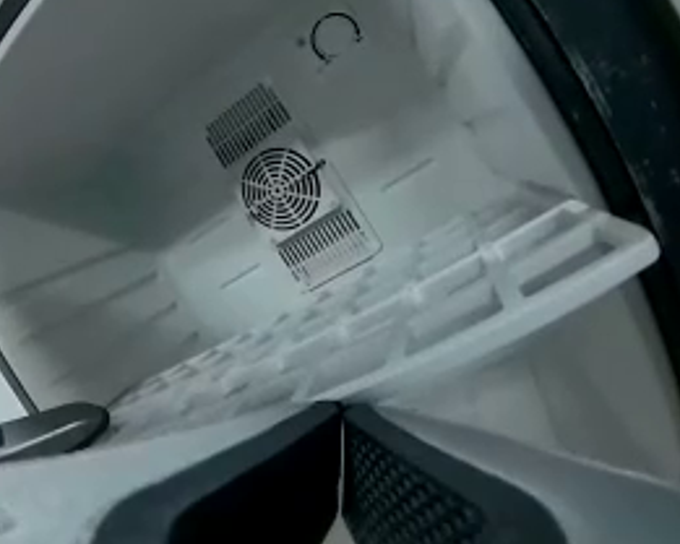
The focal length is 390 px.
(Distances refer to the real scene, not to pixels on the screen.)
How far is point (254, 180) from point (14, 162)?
21.4 centimetres

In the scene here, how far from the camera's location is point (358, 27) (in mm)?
305

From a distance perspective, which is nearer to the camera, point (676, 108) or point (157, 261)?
point (676, 108)

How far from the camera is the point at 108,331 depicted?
1.116ft

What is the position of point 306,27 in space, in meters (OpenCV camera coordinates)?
(-0.033, -0.222, 0.314)

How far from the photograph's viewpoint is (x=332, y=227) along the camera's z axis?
377mm

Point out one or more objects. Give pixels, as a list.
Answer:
- shelf (410, 287)

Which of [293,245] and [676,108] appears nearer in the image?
[676,108]

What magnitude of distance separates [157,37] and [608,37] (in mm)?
298

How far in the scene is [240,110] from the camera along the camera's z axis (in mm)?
358

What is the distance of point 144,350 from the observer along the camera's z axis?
1.215ft

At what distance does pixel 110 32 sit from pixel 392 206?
268 mm

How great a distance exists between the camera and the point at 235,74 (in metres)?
0.346

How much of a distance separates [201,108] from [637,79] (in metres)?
0.383

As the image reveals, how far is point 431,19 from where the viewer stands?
0.173 m

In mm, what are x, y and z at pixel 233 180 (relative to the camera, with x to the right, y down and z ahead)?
(-109, -91, 383)

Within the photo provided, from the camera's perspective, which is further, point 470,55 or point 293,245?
point 293,245

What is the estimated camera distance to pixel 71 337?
30.4 centimetres
